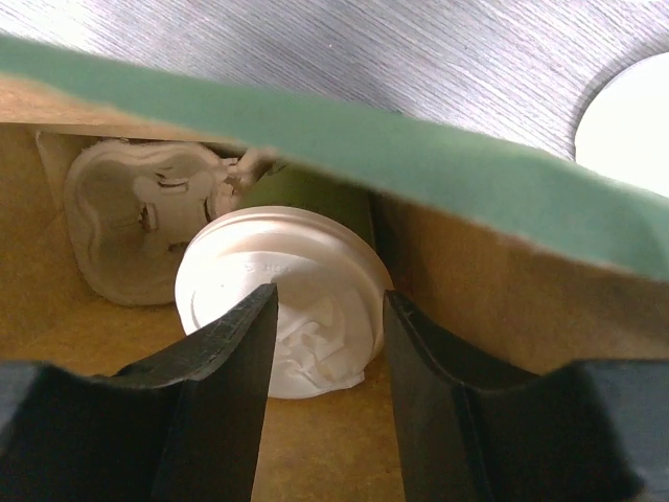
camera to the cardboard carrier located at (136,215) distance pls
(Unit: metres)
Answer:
Roughly 0.283m from the viewpoint.
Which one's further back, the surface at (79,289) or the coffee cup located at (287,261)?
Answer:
the surface at (79,289)
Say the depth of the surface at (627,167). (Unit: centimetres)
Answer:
Looks like 24.1cm.
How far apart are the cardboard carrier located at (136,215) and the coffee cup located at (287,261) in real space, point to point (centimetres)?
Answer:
Close to 18.7cm.
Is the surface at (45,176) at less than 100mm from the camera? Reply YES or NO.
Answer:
NO
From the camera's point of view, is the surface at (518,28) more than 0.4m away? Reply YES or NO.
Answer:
NO
